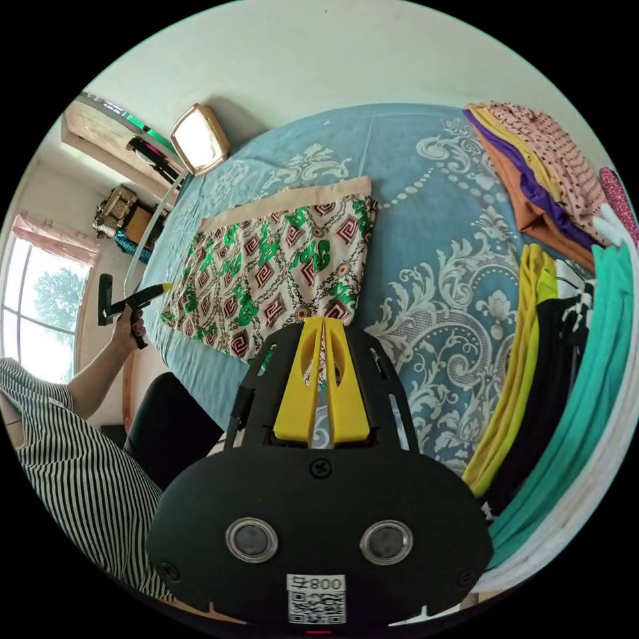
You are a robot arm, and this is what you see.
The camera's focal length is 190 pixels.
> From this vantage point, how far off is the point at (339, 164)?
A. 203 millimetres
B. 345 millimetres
B
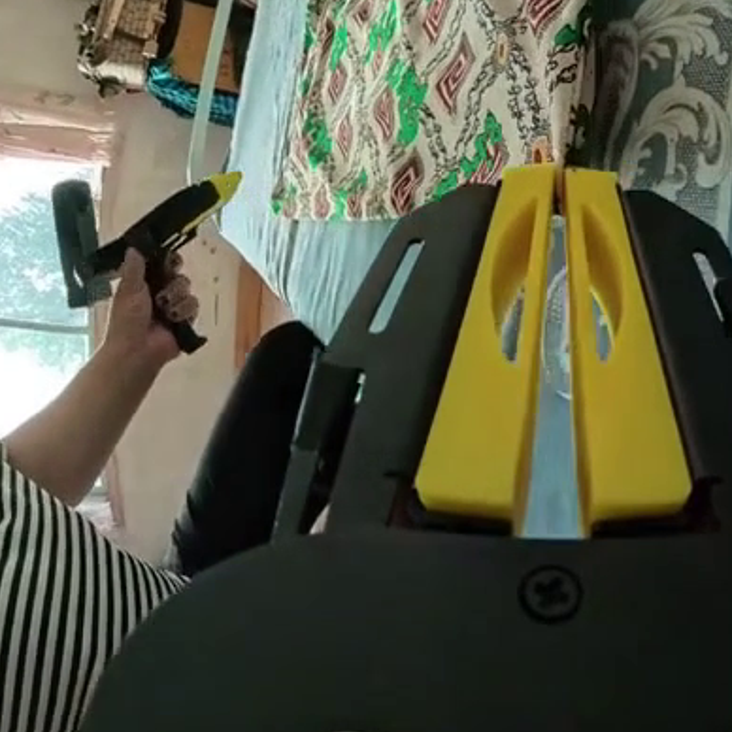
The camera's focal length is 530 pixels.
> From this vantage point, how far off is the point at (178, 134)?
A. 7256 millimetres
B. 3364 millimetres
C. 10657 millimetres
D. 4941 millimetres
B
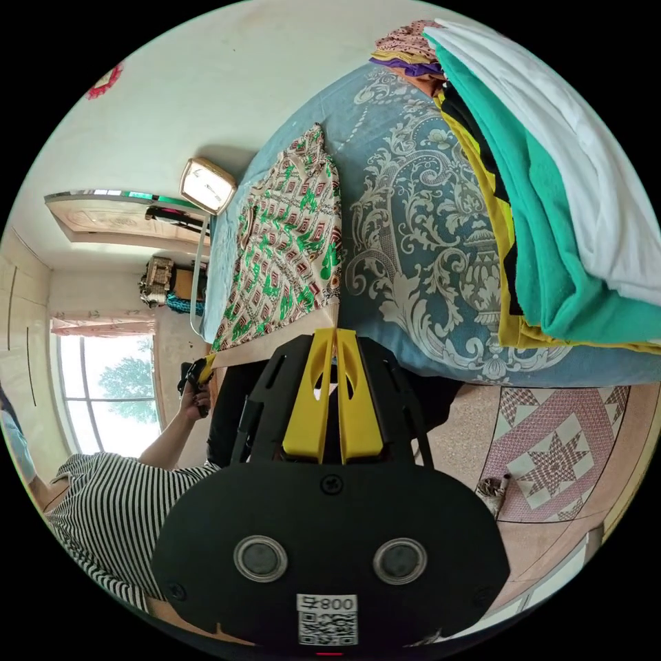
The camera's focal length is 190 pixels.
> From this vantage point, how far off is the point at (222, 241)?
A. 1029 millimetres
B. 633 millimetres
A
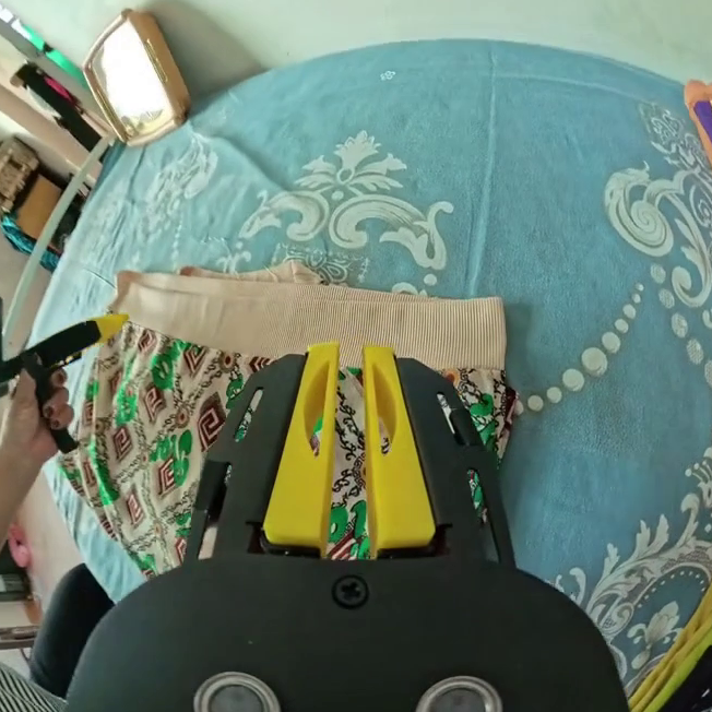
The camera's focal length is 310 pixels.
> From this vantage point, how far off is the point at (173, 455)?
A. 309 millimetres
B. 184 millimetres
A
